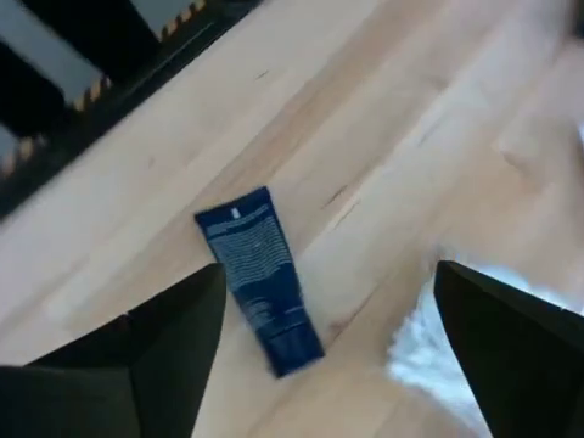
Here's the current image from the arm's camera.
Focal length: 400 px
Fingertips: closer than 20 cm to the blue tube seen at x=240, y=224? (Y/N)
Y

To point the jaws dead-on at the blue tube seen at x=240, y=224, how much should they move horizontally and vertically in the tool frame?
left by 4.6 cm, then down by 2.7 cm

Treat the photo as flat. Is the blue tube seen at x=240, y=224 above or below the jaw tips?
above

